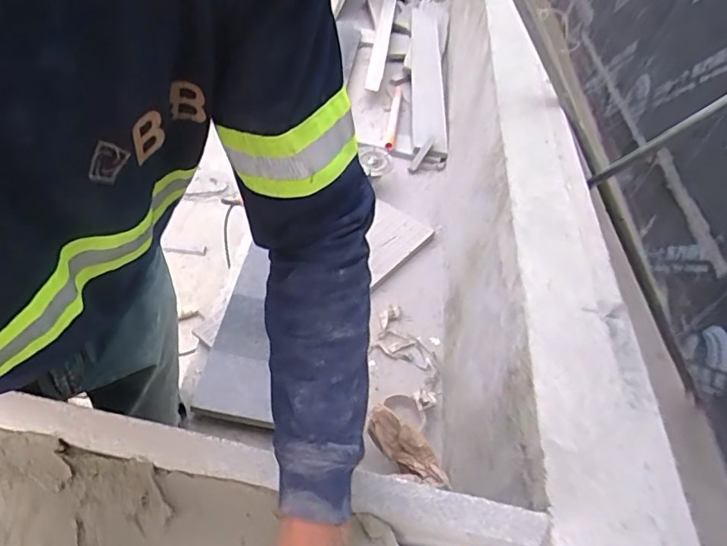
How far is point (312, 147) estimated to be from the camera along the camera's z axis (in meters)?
0.343

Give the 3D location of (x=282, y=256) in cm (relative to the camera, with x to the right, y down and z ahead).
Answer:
(-6.3, -1.2, 39.4)

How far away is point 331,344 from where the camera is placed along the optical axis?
0.374 meters

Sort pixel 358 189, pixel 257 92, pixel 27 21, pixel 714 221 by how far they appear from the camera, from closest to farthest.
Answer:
pixel 27 21
pixel 257 92
pixel 358 189
pixel 714 221

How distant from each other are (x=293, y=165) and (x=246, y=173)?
0.132 feet

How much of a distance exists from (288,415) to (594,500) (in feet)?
1.046

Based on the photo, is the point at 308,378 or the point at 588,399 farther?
the point at 588,399

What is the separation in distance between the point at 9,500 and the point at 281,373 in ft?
0.844

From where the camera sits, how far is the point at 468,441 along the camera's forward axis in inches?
31.12

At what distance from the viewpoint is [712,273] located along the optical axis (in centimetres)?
215.7

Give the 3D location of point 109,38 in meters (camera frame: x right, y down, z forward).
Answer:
(-0.115, -0.106, 0.227)

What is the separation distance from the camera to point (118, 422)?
42.4 centimetres

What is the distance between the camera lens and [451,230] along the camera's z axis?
128.3 centimetres

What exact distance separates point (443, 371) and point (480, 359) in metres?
0.180

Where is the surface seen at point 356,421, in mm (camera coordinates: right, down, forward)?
(-7, 104, 370)

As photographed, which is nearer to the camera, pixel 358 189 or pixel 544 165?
pixel 358 189

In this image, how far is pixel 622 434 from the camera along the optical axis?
0.573m

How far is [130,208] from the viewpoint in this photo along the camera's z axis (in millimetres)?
316

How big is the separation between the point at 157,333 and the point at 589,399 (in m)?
0.496

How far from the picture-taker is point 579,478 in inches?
20.57

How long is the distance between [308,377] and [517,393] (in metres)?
0.357

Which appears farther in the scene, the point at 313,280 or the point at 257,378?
the point at 257,378

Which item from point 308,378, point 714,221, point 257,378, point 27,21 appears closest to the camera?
point 27,21
